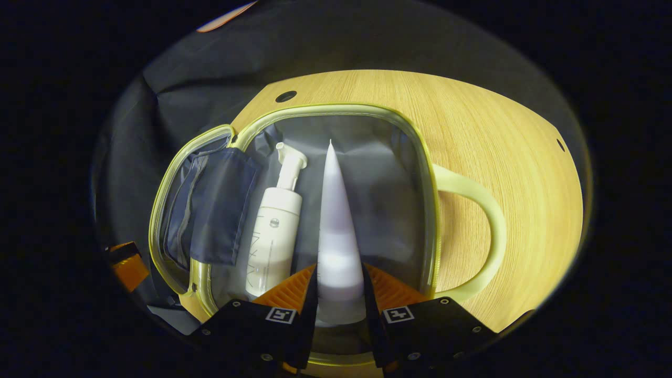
By how much does the camera's distance to point (250, 108) exceed its distance to point (380, 263) in cm?

roughly 19.6 centimeters

What's the straight distance from the bottle at (273, 226) over to point (457, 285) in cm?

roughly 23.5 centimeters

Looking at this photo, what's the depth of point (397, 207) in cm?

roughly 19.1 centimeters

Estimate how far from the lens the bottle at (273, 226) is. Answer in cm.

roughly 17.2 centimeters

Tell me the distance from the viewpoint to point (457, 285). Answer in cm.

roughly 15.0 centimeters

Next: point (377, 251) or point (314, 77), which is closer to the camera?

point (377, 251)

Camera-to-point (278, 87) range in cm?

roughly 37.6 centimeters

In three-dimensional space, how far apart are point (380, 263) and point (397, 207) in cm?

roughly 7.5 centimeters

